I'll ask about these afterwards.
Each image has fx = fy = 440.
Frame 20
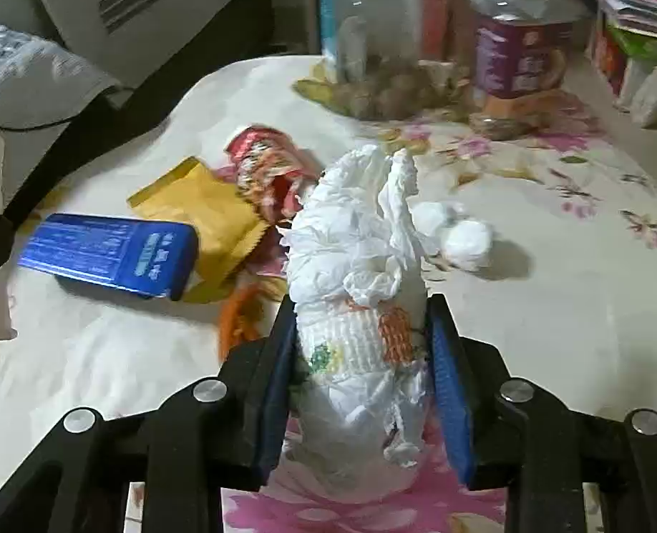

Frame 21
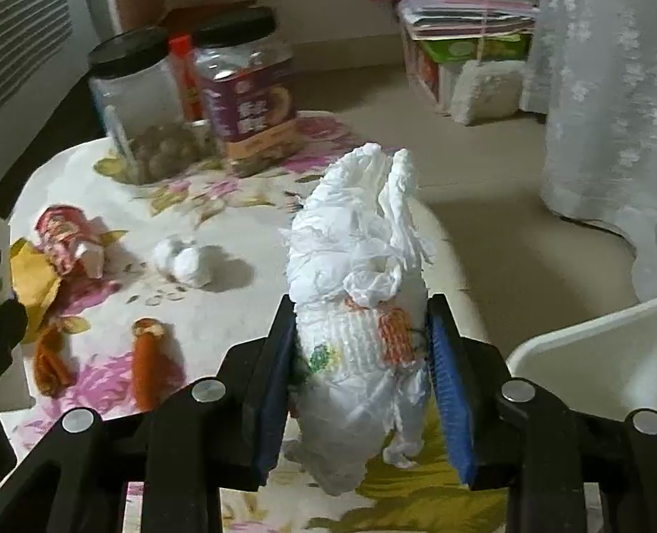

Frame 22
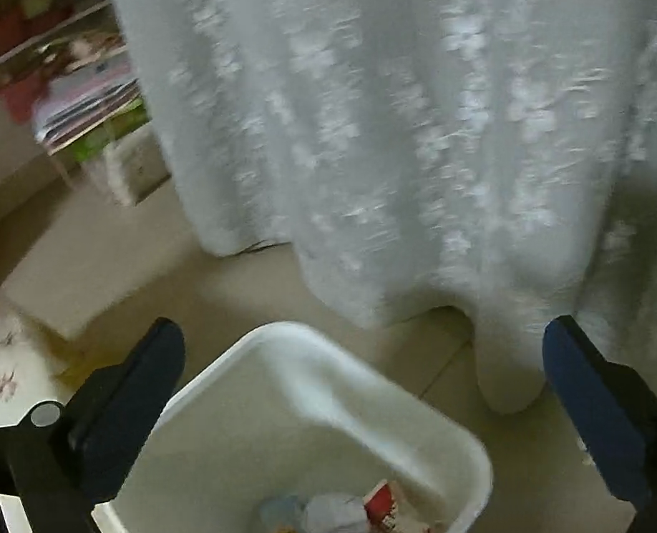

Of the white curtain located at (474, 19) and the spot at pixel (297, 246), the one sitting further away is the spot at pixel (297, 246).
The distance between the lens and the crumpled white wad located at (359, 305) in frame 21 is 10.1 centimeters.
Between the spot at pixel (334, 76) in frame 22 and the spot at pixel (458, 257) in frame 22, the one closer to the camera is the spot at pixel (334, 76) in frame 22.
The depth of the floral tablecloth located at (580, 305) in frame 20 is 26.1 centimeters.
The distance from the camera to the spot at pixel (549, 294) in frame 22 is 30.7 centimeters.
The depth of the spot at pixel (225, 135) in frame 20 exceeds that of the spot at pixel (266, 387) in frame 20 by 32.6 centimeters.
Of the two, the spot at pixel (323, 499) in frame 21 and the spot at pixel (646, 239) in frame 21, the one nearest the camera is the spot at pixel (323, 499) in frame 21.
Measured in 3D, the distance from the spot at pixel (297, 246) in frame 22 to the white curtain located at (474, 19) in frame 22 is 40.5 centimeters.
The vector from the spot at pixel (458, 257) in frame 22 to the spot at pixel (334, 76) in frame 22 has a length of 27.9 centimeters.
